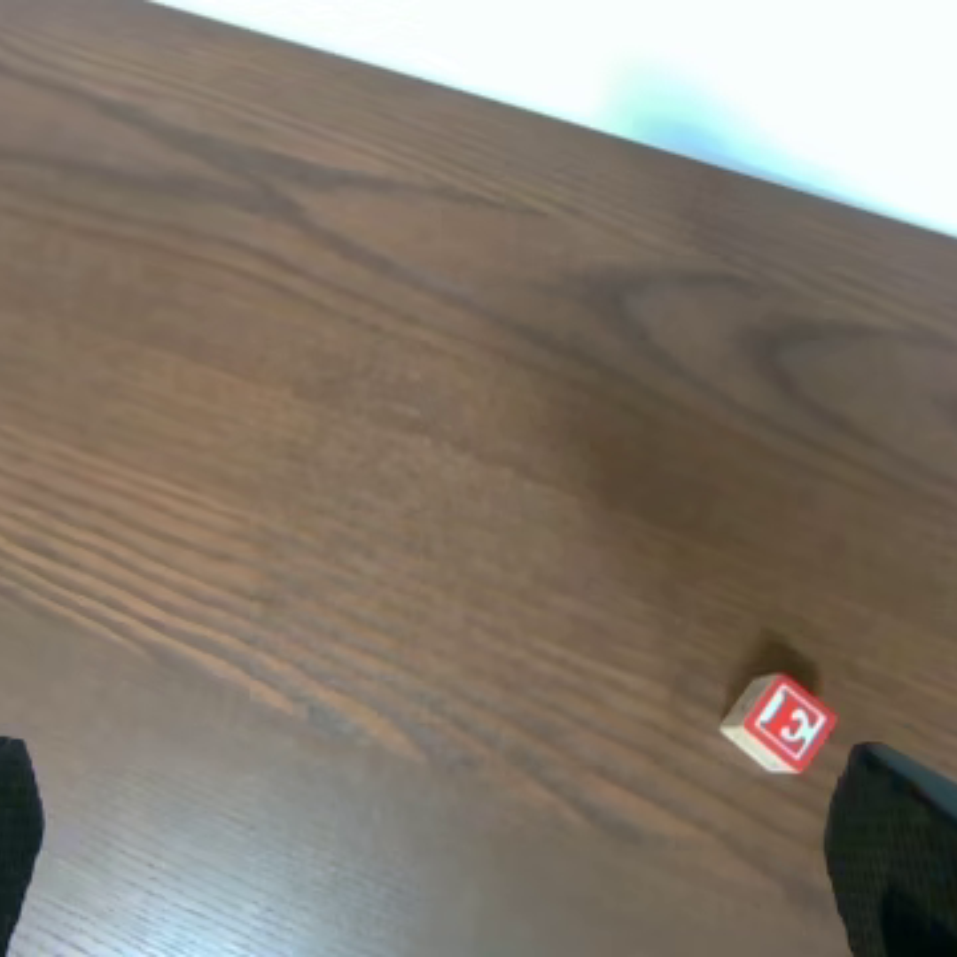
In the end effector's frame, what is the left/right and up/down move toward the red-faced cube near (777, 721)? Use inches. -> 5.8 in right / 7.0 in down
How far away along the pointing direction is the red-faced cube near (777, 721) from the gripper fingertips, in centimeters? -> 20.8 cm
